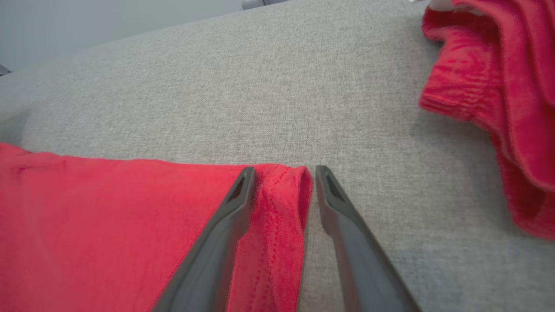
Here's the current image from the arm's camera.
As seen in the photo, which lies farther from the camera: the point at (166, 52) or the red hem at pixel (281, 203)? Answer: point at (166, 52)
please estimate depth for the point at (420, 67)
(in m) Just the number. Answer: 0.114
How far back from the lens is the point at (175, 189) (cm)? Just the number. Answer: 11.0
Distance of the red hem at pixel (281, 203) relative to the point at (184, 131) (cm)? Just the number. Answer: 7.9
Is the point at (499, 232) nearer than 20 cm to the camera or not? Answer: Yep
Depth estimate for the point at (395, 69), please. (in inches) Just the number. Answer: 4.6
